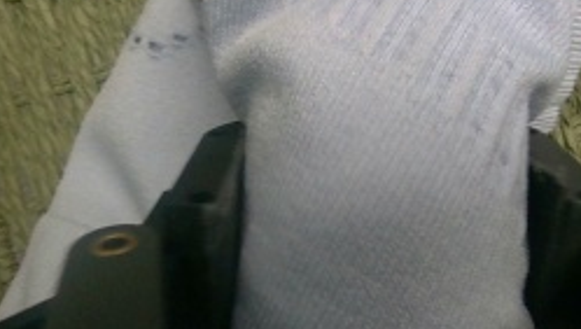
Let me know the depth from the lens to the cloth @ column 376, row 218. That's 3.2 inches.
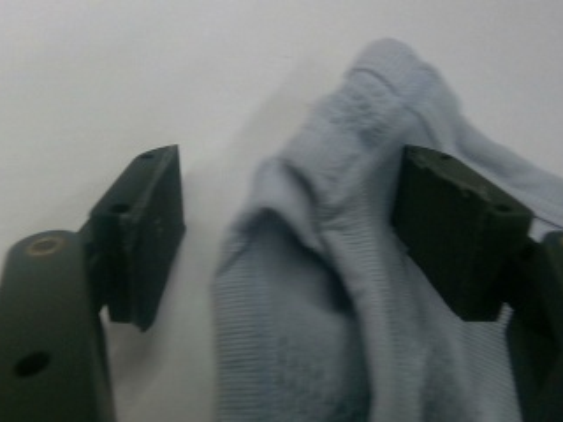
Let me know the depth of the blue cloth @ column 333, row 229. That's 3.8 inches.
